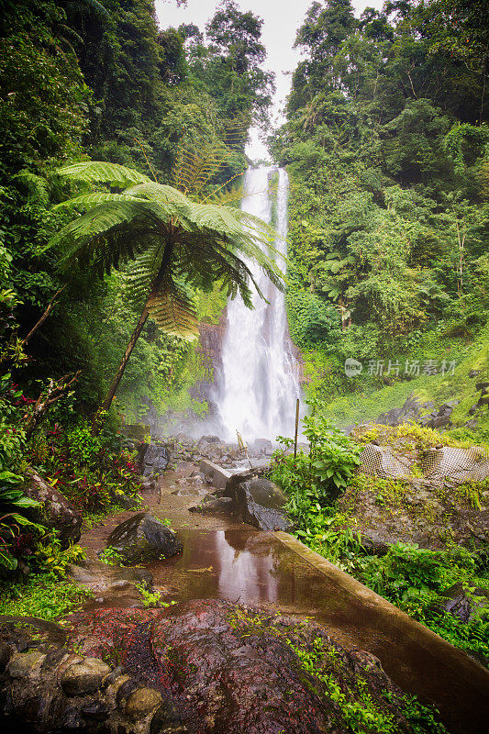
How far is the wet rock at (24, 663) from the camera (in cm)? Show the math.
Edge pixels: (7, 664), (42, 664)
Actual size ≈ 13.7 cm
Size in the image = 42 − 7 = 35 px
Focal length ≈ 330 px
Distance = focal length × actual size ÷ size in the image = 330 × 13.7 ÷ 35 = 129.2 cm
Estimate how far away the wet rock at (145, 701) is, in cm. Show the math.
Edge pixels: (125, 703), (161, 703)
Actual size ≈ 13.5 cm
Size in the image = 161 − 125 = 36 px
Distance = focal length × actual size ÷ size in the image = 330 × 13.5 ÷ 36 = 123.8 cm
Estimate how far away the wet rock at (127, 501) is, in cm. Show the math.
Edge pixels: (112, 497), (138, 506)
Actual size ≈ 38.6 cm
Size in the image = √((138 − 112)² + (506 − 497)²) = 28 px
Distance = focal length × actual size ÷ size in the image = 330 × 38.6 ÷ 28 = 454.9 cm
